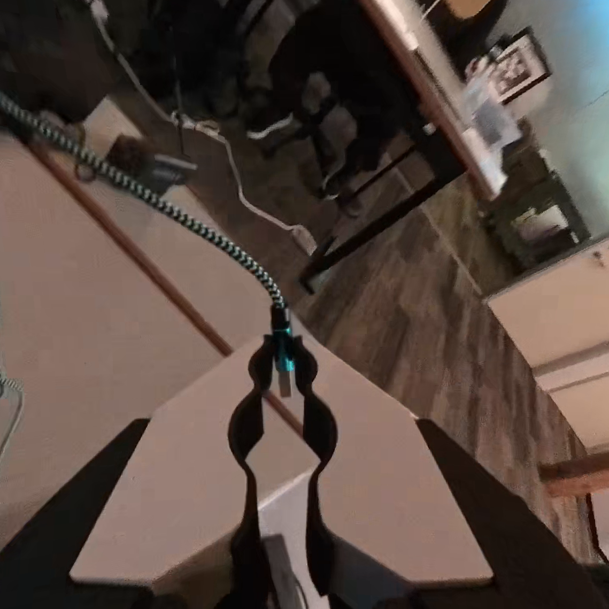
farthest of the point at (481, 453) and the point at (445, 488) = point at (481, 453)
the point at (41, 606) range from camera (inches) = 2
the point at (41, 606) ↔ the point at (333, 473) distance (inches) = 2
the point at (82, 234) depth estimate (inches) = 19
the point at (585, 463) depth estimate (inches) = 122
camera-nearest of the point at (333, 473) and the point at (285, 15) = point at (333, 473)
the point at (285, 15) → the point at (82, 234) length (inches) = 141
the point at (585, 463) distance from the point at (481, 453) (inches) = 42
